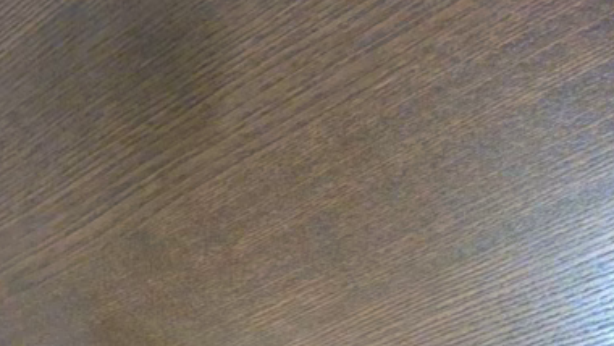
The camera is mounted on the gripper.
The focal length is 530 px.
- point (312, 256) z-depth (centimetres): 24.0
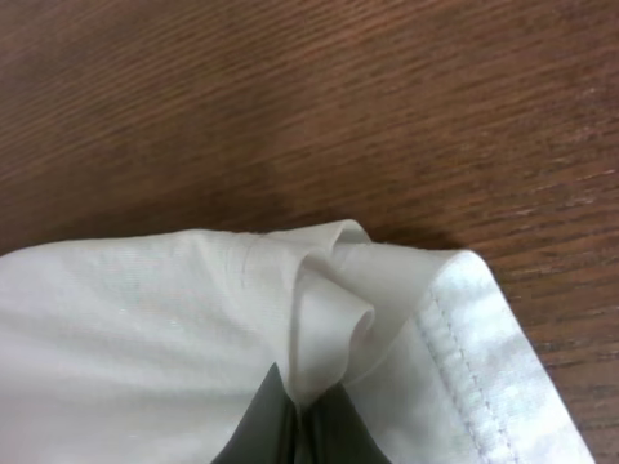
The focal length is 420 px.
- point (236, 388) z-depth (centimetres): 11.2
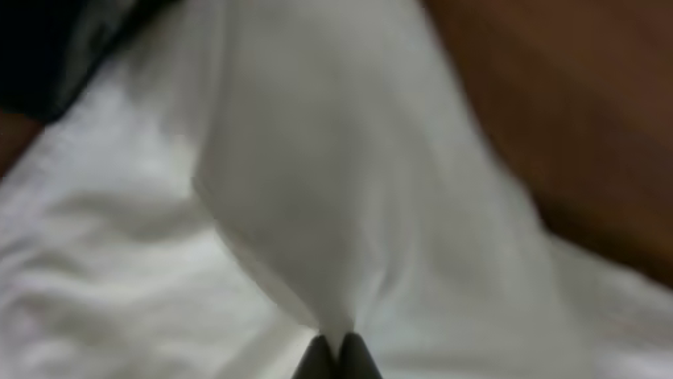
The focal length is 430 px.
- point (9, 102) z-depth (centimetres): 12.5
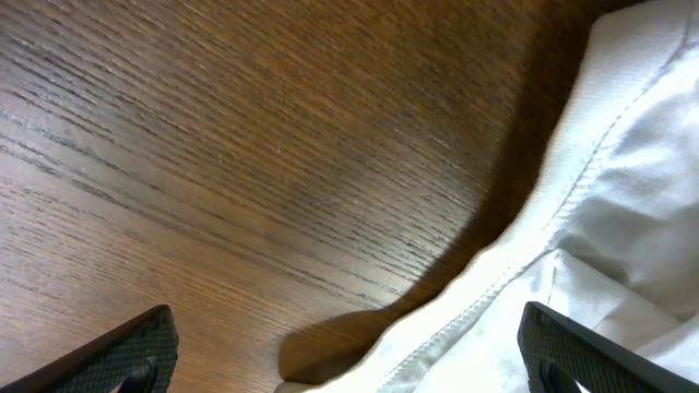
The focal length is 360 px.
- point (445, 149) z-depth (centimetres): 10.0
